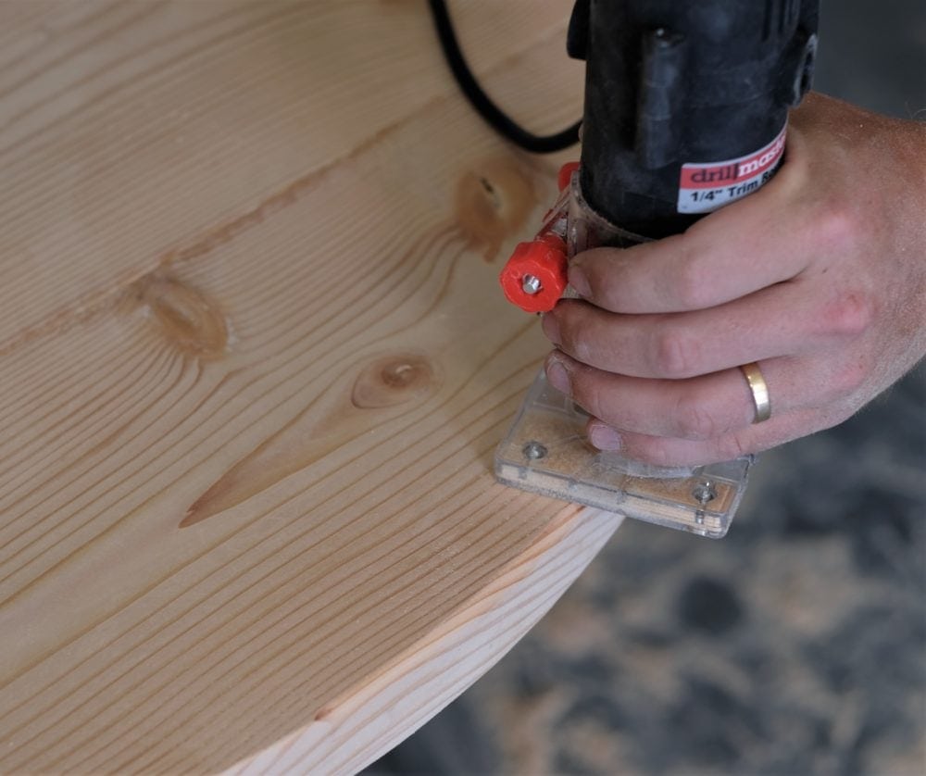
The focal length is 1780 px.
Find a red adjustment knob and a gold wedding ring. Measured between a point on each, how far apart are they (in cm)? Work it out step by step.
Red adjustment knob: at (536, 274), depth ≈ 61.7 cm
Gold wedding ring: at (757, 391), depth ≈ 61.8 cm
Difference in the image plane ≈ 8.7 cm
Depth difference = 61.8 - 61.7 = 0.1 cm
Straight-line distance = √(difference in the image plane² + depth difference²) = √(8.7² + 0.1²) = 8.7 cm
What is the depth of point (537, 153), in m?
0.78
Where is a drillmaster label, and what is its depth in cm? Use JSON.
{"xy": [728, 178], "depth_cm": 56.8}
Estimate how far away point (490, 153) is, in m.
0.79
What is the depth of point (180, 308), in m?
0.72
